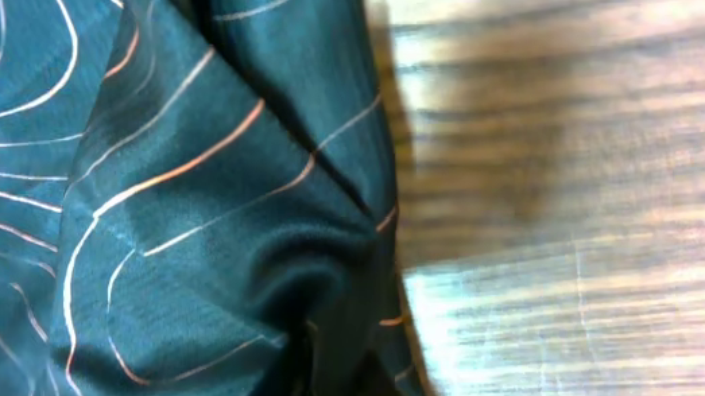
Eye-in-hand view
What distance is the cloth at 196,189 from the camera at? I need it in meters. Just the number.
0.096
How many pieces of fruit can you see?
I can see zero pieces of fruit.
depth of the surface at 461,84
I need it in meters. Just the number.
0.091
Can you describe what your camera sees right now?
A dark teal cloth with thin white and orange lines lies bunched and folded on the left side of my view. To the right is a brown, wood-grain surface with a shadow across it and a bright patch of reflected light.
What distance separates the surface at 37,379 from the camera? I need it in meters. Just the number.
0.131
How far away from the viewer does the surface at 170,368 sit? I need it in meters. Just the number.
0.112
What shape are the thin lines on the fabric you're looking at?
They are mostly curved, wavy lines.
